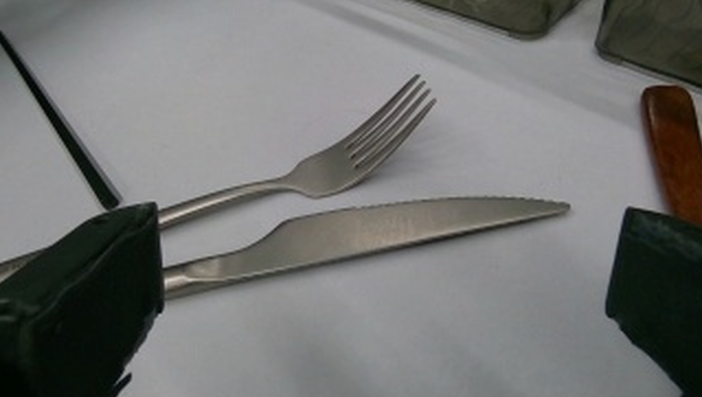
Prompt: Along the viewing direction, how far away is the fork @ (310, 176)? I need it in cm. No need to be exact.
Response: 19 centimeters.

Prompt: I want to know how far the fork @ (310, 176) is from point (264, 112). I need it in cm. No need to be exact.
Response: 5 centimeters.

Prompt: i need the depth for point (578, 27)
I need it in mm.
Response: 217 millimeters.

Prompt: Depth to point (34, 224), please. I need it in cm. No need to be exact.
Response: 20 centimeters.

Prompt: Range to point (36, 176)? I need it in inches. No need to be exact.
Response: 9 inches.

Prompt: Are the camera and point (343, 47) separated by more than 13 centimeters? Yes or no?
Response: Yes.

